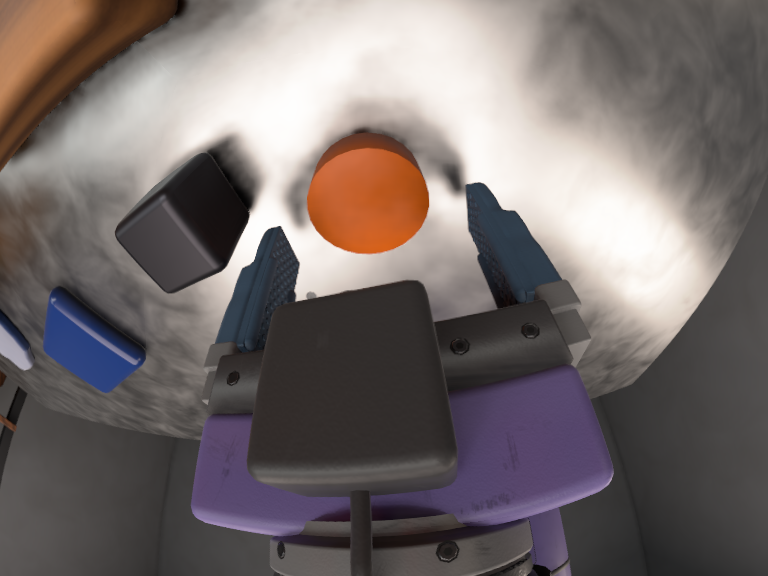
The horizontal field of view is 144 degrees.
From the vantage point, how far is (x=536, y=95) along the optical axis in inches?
4.75

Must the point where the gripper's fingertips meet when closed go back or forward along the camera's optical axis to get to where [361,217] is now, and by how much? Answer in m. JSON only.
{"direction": "back", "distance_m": 0.023}

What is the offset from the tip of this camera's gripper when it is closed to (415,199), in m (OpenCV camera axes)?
(0.018, -0.006, -0.026)

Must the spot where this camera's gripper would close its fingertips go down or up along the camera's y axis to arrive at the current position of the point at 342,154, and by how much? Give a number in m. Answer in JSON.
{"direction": "up", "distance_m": 0.022}

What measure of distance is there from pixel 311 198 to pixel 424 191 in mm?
50

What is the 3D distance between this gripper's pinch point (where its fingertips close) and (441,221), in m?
0.044

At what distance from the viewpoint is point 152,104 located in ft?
0.348

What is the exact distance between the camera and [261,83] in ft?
0.368

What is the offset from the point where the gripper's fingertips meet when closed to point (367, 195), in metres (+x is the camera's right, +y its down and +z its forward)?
(-0.003, -0.006, -0.030)

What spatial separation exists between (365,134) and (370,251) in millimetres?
57

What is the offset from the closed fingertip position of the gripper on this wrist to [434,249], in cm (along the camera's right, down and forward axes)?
(3.6, 0.8, 3.6)

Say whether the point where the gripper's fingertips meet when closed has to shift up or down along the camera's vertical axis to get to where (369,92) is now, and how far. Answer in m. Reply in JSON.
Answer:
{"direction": "up", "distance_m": 0.058}

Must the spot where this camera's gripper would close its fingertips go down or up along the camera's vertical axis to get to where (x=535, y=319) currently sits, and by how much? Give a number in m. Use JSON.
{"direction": "down", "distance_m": 0.040}

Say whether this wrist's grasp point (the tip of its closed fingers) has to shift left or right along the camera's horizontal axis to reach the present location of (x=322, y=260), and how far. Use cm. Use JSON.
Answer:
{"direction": "left", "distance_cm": 3.5}

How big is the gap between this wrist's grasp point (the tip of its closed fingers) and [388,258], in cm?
4.2

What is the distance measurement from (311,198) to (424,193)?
0.050 m

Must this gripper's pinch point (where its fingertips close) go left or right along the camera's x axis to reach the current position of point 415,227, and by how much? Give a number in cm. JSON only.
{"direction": "right", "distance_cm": 1.9}

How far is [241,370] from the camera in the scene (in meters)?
0.077

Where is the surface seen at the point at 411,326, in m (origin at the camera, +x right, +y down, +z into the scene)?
(0.004, 0.006, 0.049)

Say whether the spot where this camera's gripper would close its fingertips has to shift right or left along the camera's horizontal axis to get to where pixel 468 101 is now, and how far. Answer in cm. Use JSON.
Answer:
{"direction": "right", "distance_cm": 4.5}
